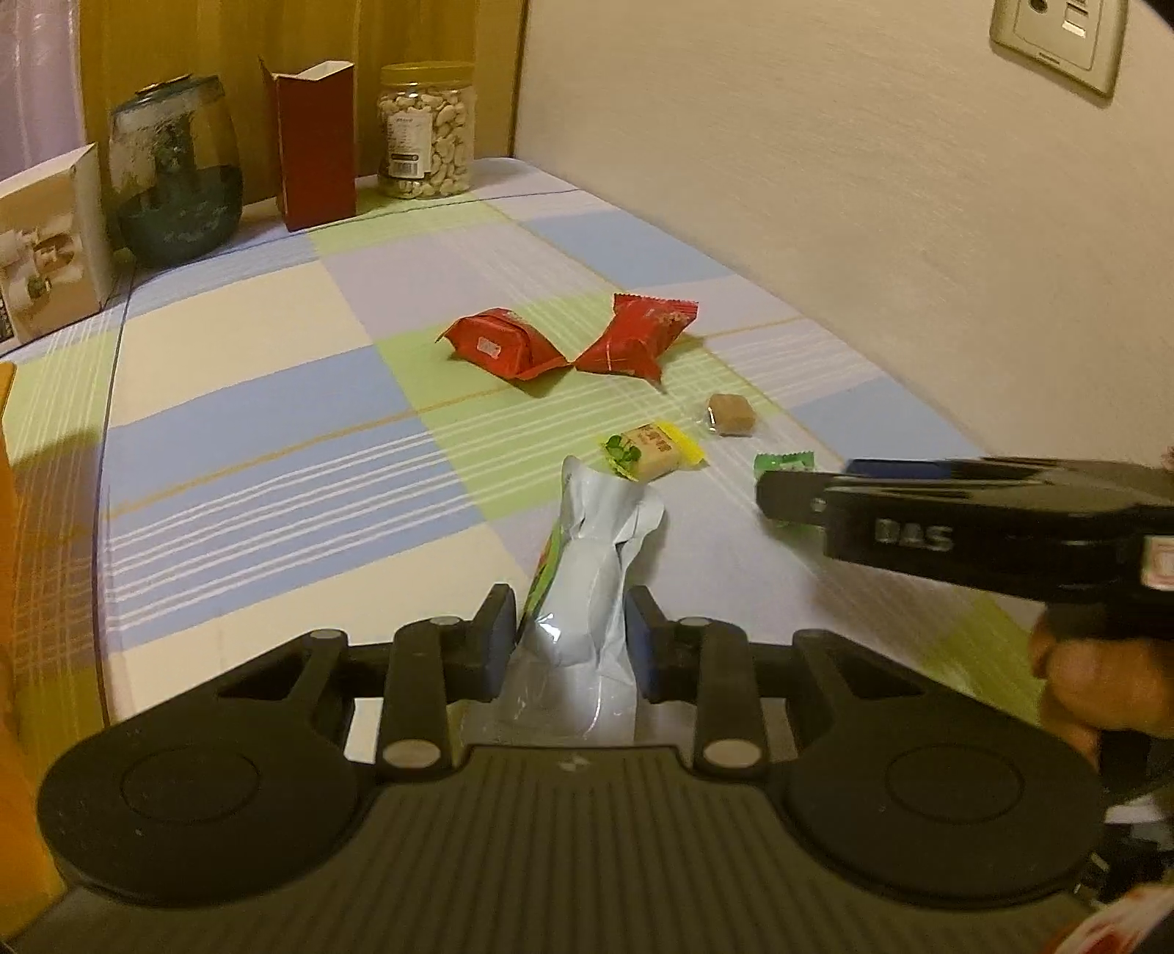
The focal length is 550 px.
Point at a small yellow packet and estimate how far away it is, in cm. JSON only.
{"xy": [650, 452], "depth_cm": 23.5}
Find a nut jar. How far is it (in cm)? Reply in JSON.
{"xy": [425, 100], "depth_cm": 41.0}
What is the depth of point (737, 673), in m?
0.081
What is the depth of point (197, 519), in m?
0.195
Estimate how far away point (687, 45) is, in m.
0.359
